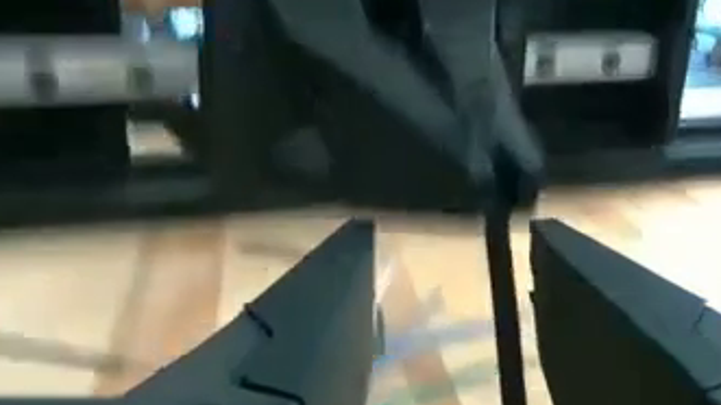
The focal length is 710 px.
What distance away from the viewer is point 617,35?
7.30 inches

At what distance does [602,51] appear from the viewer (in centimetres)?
18.6

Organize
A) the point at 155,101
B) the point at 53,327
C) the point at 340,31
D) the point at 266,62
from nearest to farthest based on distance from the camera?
1. the point at 340,31
2. the point at 266,62
3. the point at 155,101
4. the point at 53,327

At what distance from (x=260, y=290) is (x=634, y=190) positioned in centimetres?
25.5

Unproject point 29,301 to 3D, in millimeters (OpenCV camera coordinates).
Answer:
(-155, 46, 345)

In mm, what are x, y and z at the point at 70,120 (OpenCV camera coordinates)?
(-67, -19, 165)

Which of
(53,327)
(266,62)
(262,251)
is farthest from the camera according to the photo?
(262,251)

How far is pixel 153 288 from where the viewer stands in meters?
0.353

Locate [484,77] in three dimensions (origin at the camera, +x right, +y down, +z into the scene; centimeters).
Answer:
(2.0, -2.0, 11.2)

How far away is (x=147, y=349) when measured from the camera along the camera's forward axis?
1.019 ft

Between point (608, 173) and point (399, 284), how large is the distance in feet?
0.626

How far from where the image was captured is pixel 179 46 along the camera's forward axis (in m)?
0.166

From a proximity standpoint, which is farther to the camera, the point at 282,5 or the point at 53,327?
the point at 53,327

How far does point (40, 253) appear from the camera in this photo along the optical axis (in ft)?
1.267

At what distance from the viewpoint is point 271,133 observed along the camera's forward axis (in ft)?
0.512

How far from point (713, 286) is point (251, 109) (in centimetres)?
28.1

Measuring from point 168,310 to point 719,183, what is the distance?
0.356m

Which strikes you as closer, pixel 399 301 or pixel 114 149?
pixel 114 149

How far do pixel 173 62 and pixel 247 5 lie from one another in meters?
0.029

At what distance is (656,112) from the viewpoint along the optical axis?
0.193 meters

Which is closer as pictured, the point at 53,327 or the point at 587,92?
the point at 587,92

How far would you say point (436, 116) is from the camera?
0.107 metres
